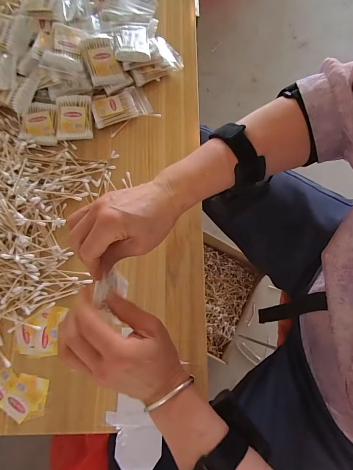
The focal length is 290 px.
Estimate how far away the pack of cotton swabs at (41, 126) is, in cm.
47.3
